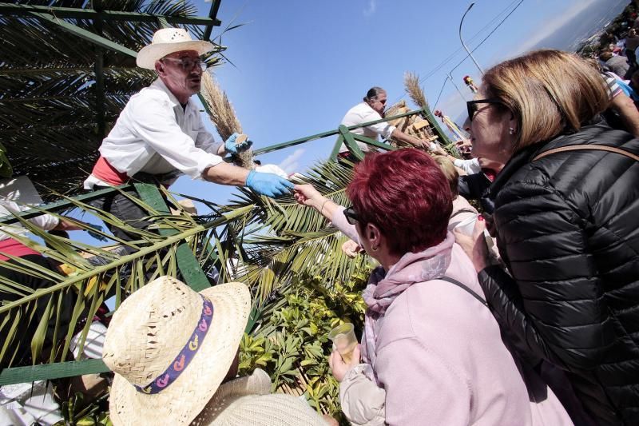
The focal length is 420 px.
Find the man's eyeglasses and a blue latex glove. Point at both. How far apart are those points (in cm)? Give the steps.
Man's eyeglasses: at (188, 63), depth ≈ 175.7 cm
Blue latex glove: at (267, 184), depth ≈ 167.3 cm
Gap in the image plane ≈ 61.5 cm
Depth gap = 175.7 - 167.3 = 8.4 cm
Distance = √(gap in the image plane² + depth gap²) = √(61.5² + 8.4²) = 62.1 cm
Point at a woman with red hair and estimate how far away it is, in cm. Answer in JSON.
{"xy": [422, 309], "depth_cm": 81.3}
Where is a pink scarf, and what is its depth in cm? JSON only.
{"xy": [397, 286], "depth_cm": 87.9}
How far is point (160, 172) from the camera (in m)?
1.79
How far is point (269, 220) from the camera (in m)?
1.82
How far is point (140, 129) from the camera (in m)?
1.58
